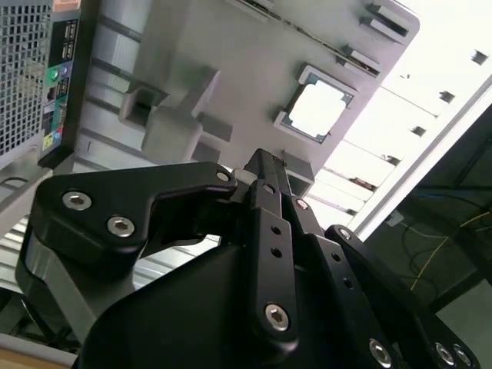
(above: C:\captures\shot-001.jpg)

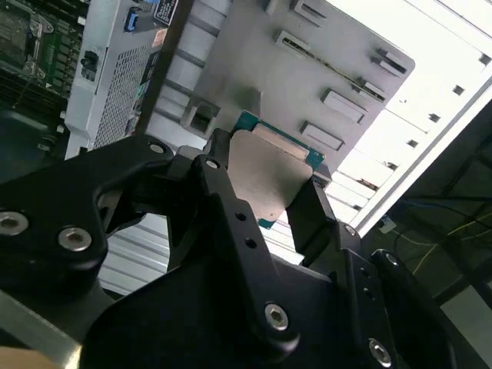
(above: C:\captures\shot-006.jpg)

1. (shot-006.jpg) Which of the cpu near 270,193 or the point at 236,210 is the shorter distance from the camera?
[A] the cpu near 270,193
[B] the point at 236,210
[B]
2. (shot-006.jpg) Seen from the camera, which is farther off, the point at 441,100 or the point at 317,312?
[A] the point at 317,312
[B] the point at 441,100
[B]
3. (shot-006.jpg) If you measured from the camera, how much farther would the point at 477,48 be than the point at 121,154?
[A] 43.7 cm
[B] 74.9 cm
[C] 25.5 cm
[C]
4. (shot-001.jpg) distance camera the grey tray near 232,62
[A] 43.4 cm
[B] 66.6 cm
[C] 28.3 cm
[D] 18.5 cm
[C]
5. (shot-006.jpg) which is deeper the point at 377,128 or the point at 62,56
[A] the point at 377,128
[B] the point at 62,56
[A]
